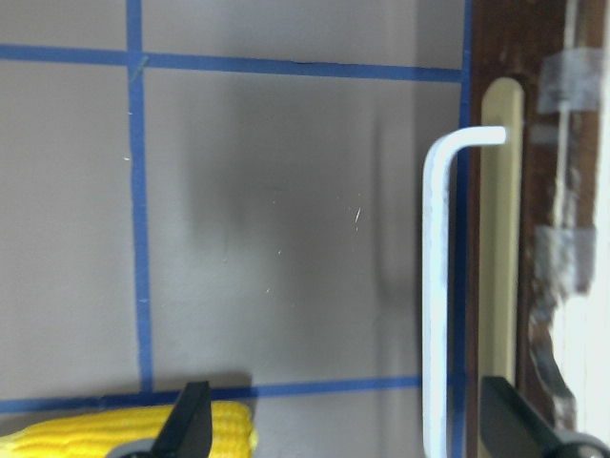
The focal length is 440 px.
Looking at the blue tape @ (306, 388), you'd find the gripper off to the right in this shot.
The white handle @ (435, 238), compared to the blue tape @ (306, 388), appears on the right side in the image.
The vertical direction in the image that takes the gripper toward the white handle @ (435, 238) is up.
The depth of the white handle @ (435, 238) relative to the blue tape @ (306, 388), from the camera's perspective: closer.
